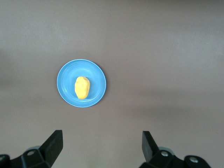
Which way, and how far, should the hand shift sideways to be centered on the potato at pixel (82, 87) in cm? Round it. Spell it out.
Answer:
ten centimetres left
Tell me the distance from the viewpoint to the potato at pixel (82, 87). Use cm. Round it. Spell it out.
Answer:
fifty-two centimetres
